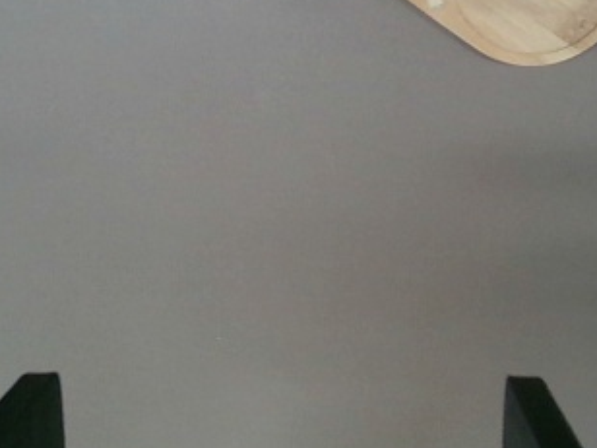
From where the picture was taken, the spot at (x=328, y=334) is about 0.640 m away.
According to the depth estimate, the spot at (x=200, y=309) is 0.650 m from the camera.
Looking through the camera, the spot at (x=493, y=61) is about 0.545 m away.
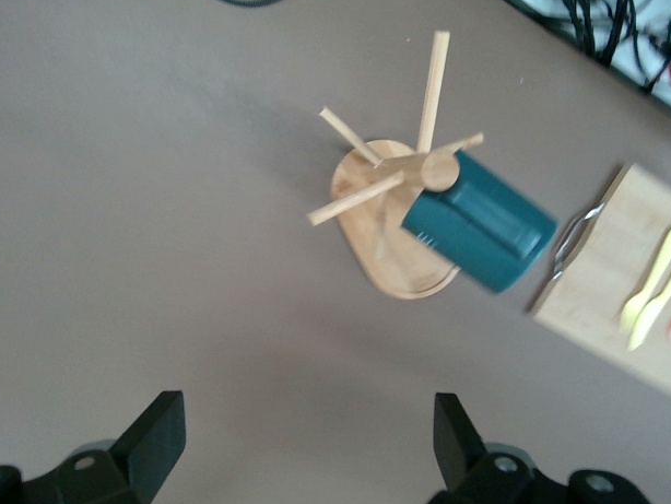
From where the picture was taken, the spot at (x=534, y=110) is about 0.551 m away.
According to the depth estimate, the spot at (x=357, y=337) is 0.588 m from the camera.
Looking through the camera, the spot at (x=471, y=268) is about 0.328 m away.
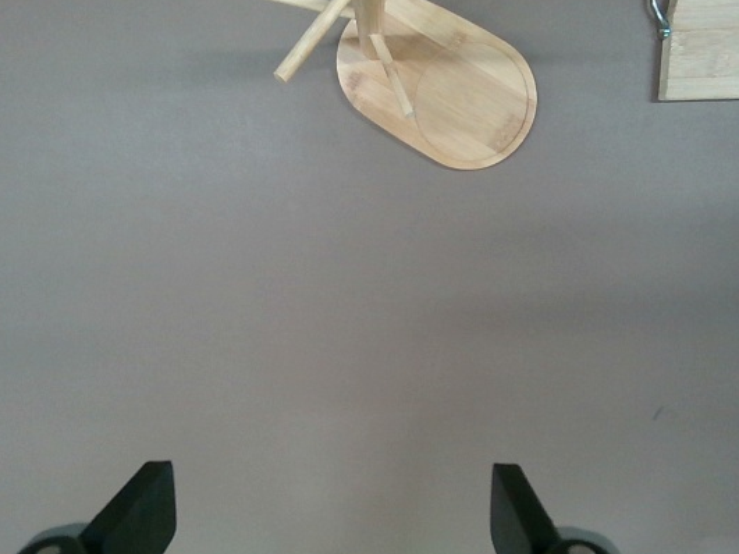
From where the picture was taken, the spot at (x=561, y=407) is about 0.645 m away.
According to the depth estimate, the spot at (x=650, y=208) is 0.598 m from the camera.
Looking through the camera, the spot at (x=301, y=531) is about 0.683 m away.
